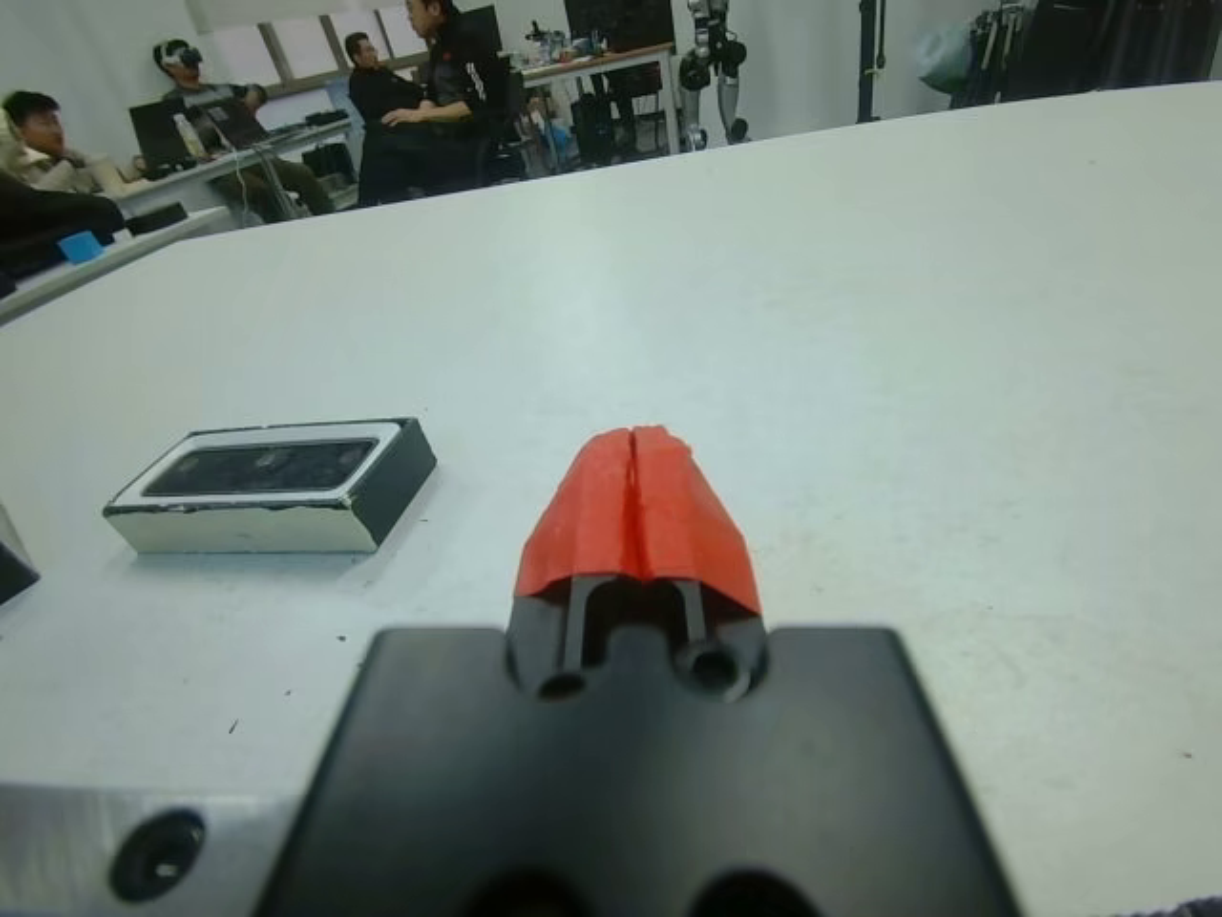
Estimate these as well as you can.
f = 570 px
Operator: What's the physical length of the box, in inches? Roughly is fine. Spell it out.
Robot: Four inches.
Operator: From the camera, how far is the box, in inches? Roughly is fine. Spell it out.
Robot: Seven inches.
